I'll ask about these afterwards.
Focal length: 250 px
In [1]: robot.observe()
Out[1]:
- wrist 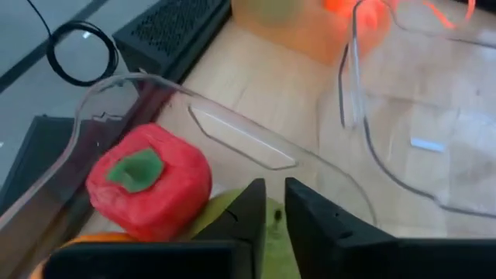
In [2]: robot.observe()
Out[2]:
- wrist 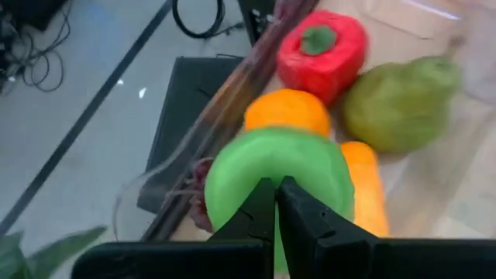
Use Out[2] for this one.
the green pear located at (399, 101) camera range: 0.18 m.
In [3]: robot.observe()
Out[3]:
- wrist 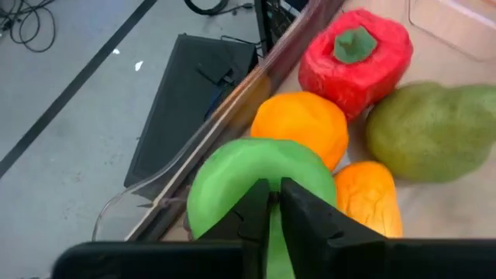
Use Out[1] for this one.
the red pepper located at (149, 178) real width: 0.07 m.
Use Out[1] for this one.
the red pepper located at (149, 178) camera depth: 0.14 m.
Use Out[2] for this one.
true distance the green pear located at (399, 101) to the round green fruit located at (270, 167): 0.13 m.
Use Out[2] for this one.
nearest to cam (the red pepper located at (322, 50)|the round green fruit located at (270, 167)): The round green fruit.
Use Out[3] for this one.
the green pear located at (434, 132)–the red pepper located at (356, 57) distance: 0.07 m.
